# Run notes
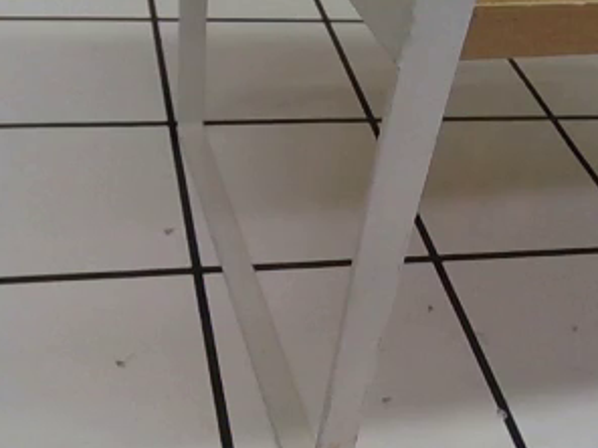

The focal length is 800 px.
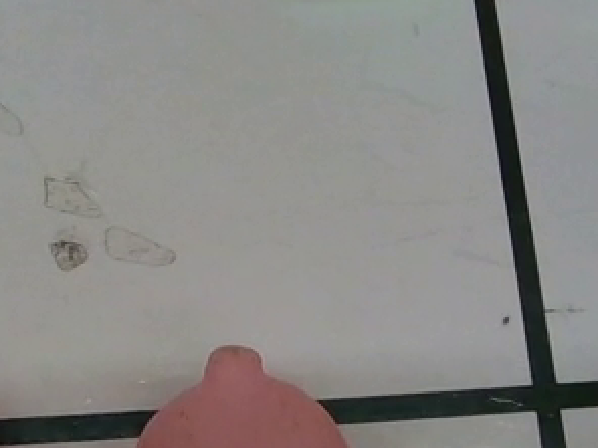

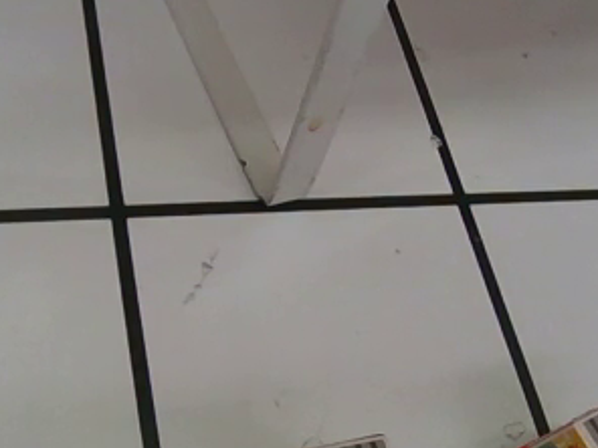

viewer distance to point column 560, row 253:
23.8 centimeters
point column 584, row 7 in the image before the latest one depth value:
15.1 centimeters
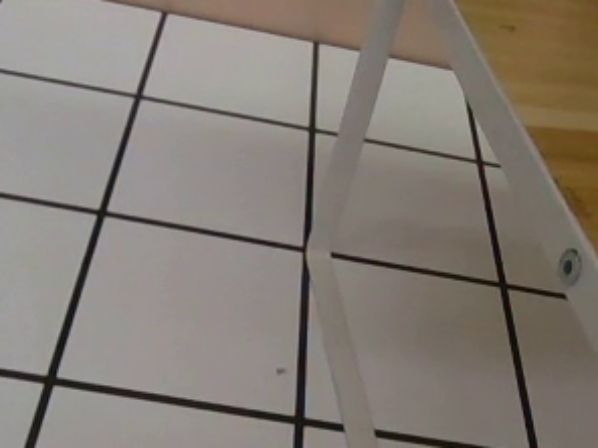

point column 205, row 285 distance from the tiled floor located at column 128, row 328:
4.3 centimeters
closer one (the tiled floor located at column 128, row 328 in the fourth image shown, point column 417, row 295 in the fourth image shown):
the tiled floor located at column 128, row 328 in the fourth image shown
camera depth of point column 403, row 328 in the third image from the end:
12.6 centimeters
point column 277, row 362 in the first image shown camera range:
28.3 centimeters
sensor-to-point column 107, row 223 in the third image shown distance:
20.1 centimeters
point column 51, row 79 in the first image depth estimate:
40.0 centimeters
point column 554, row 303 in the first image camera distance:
32.7 centimeters
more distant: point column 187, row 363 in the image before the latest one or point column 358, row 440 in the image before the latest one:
point column 187, row 363 in the image before the latest one
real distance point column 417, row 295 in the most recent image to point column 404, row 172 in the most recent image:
9.5 centimeters
